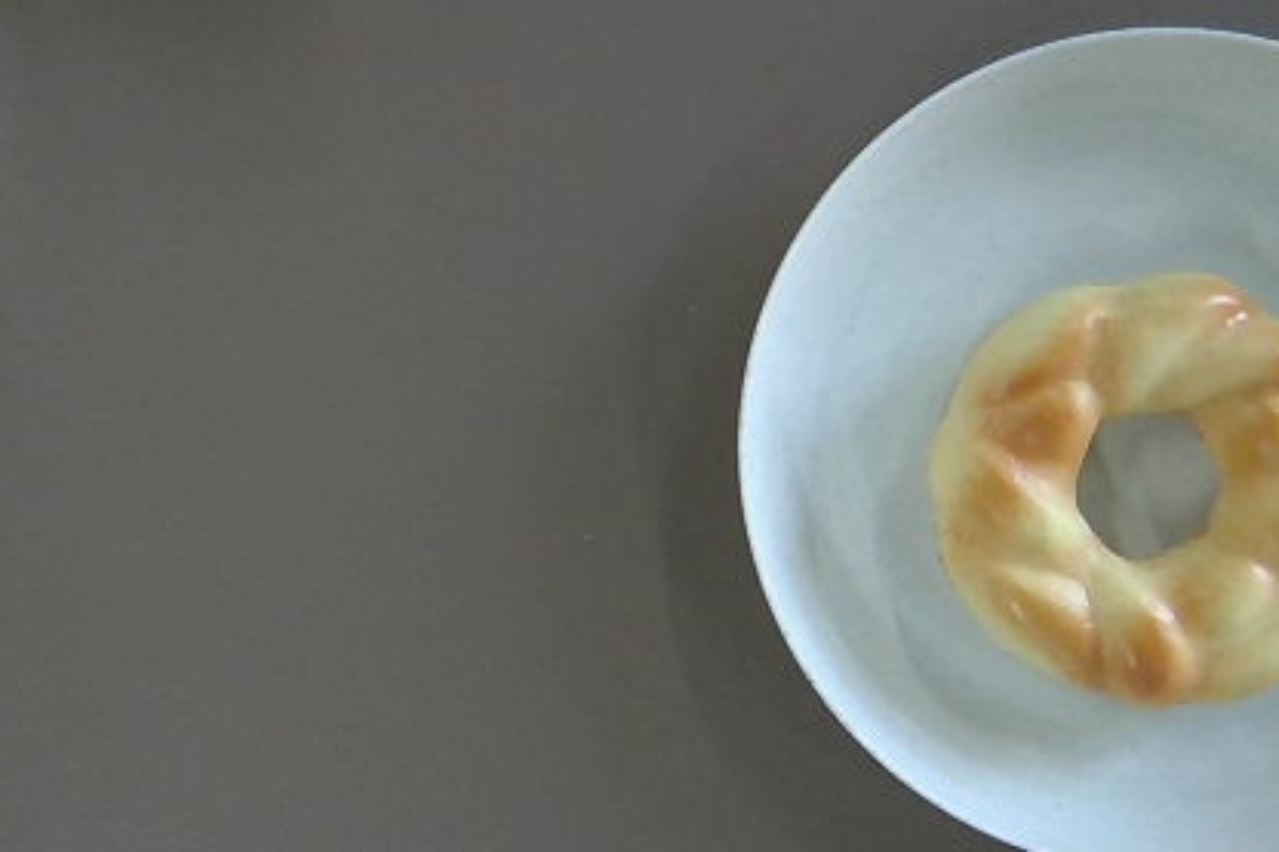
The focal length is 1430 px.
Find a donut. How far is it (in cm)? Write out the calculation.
Location: (1212, 619)
Opposite edges: (1149, 278), (1164, 702)
Size in the image = √((1164 − 1149)² + (702 − 278)²) = 424 px
Physical size ≈ 9.9 cm
Distance = focal length × physical size ÷ size in the image = 1430 × 9.9 ÷ 424 = 33.4 cm
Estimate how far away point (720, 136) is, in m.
0.375
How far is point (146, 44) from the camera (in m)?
0.388
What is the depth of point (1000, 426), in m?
0.340
